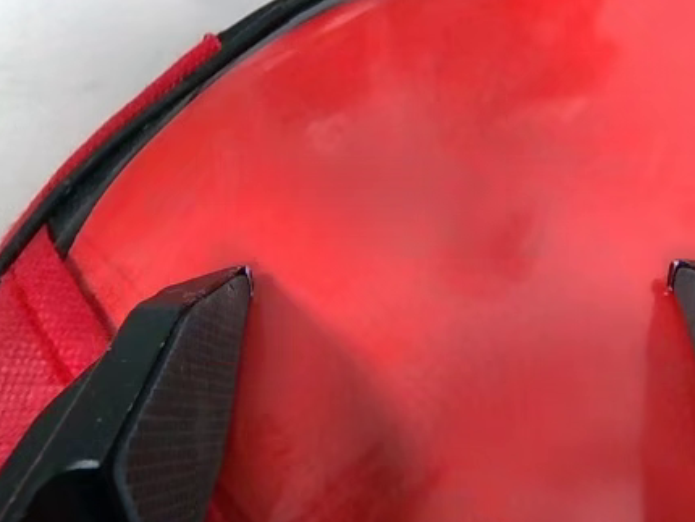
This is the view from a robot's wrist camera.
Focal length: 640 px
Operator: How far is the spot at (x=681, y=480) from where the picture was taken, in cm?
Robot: Maybe 8.8 cm.
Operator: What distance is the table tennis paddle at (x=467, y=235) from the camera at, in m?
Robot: 0.107 m.
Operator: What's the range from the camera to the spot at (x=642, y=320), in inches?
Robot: 3.9 in from the camera.
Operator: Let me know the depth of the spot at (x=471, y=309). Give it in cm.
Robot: It's roughly 10.3 cm from the lens.
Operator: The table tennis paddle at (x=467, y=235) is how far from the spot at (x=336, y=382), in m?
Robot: That's roughly 0.033 m.
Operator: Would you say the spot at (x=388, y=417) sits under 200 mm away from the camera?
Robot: Yes.
